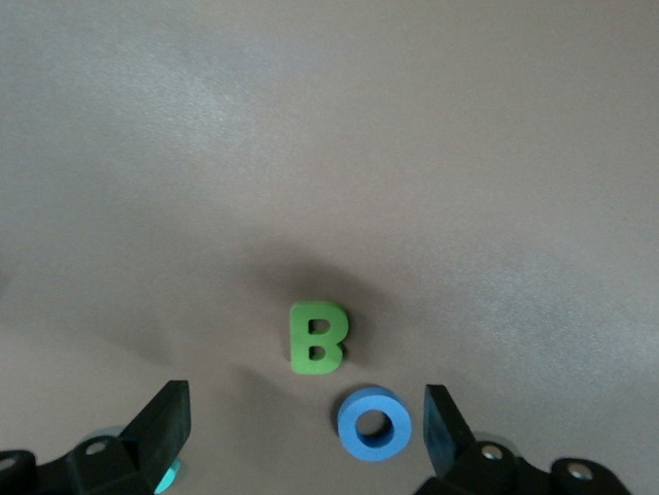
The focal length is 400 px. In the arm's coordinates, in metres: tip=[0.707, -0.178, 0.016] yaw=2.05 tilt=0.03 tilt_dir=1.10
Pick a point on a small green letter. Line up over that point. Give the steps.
Small green letter: pixel (316, 353)
Going straight down, the gripper lands at: (309, 382)
Error right in the image ≈ 0.003 m
Error up in the image ≈ 0.015 m
Image right, in the arm's axes = (cos(yaw), sin(yaw)) = (cos(2.05), sin(2.05)) = (-0.461, 0.887)
Image up, in the arm's axes = (-sin(yaw), cos(yaw)) = (-0.887, -0.461)
Move = error right × image right + error up × image up = 0.003 × (-0.461, 0.887) + 0.015 × (-0.887, -0.461) = (-0.015, -0.004) m
Target = tip + move = (0.707, -0.178) + (-0.015, -0.004) = (0.692, -0.182) m
Length of the move = √((-0.015)² + (-0.004)²) = 0.016 m
Lined up to begin with (within 0.02 m)? 0.016 < 0.02, so yes
